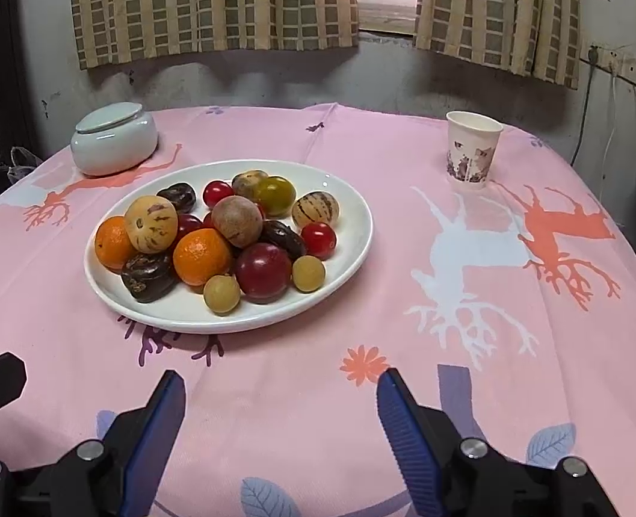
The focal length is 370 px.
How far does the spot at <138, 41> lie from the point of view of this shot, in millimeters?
I'd estimate 910 mm.
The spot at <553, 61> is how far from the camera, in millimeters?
That's 716 mm.
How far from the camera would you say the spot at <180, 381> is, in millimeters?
Maybe 110 mm.
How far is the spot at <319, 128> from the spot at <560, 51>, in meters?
Around 0.740 m.
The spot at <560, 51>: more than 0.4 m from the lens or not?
yes
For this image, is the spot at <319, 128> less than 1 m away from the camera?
yes
